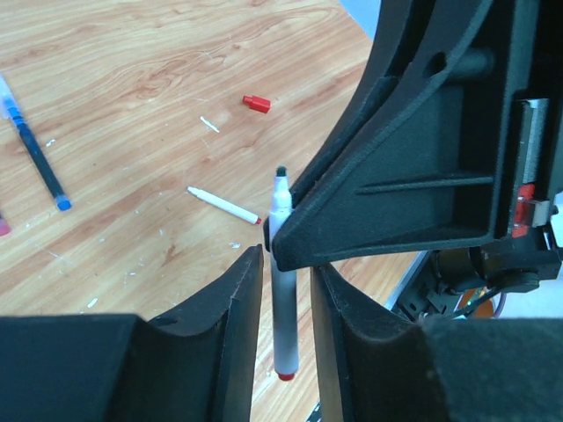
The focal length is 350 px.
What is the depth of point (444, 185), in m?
0.12
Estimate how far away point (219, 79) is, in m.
0.42
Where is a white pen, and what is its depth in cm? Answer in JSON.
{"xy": [224, 205], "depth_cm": 35.7}
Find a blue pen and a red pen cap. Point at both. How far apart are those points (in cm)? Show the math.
Blue pen: at (40, 167), depth ≈ 29.3 cm
Red pen cap: at (256, 104), depth ≈ 41.9 cm
Offset across the image ≈ 19.9 cm
Depth offset = 41.9 - 29.3 = 12.6 cm
Total distance = √(offset across the image² + depth offset²) = √(19.9² + 12.6²) = 23.6 cm
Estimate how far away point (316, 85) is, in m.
0.49
